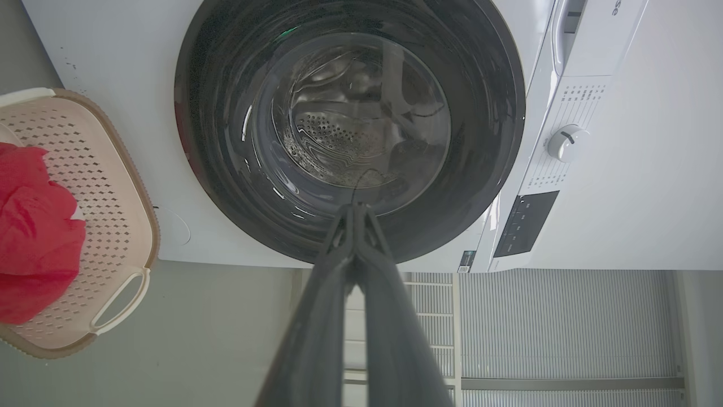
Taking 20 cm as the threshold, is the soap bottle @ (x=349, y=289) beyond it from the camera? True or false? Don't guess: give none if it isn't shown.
none
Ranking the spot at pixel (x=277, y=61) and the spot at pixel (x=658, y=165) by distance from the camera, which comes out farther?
spot at pixel (x=658, y=165)
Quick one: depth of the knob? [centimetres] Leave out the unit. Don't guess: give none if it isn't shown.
42.1
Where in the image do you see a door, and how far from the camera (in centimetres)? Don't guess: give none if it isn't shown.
(x=226, y=142), 42.9 cm
